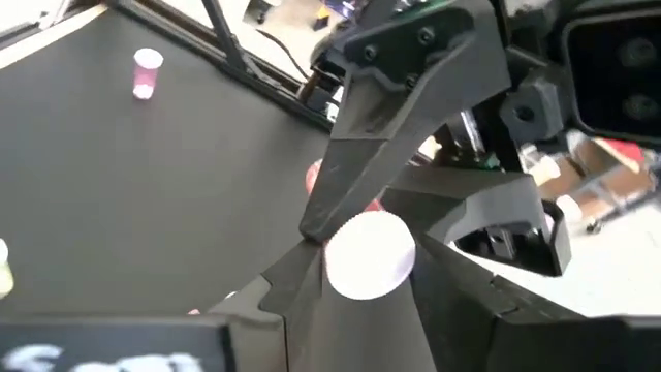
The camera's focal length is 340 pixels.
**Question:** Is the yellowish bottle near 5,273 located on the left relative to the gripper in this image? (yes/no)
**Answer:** yes

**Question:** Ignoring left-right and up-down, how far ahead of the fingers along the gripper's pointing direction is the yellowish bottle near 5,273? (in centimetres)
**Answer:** 12.2 centimetres

